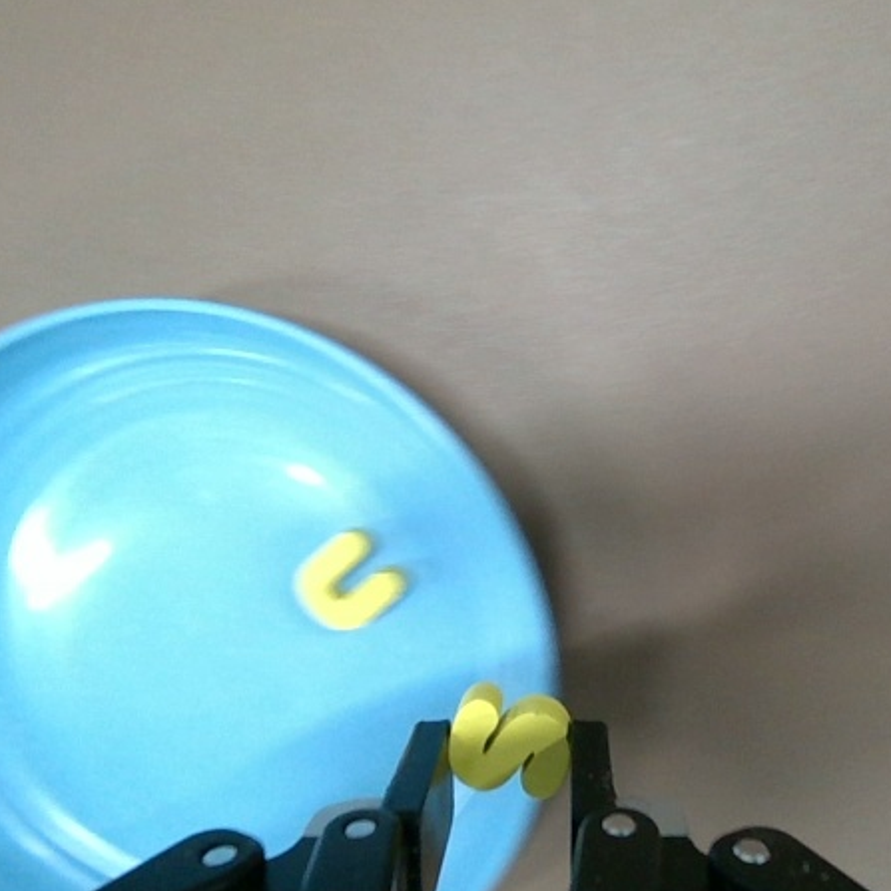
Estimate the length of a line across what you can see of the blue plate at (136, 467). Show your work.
Actual size ≈ 15.9 cm
Edges: (97, 306), (265, 844)
Size in pixels = √((265 − 97)² + (844 − 306)²) = 564 px
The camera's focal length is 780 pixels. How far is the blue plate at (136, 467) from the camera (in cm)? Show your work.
Depth = focal length × actual size / size in pixels = 780 × 15.9 / 564 = 22.0 cm
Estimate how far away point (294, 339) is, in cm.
19.0
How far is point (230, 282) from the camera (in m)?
0.21
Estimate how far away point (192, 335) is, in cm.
19.9
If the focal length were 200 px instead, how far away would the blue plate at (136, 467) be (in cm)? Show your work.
Depth = focal length × actual size / size in pixels = 200 × 15.9 / 564 = 5.6 cm
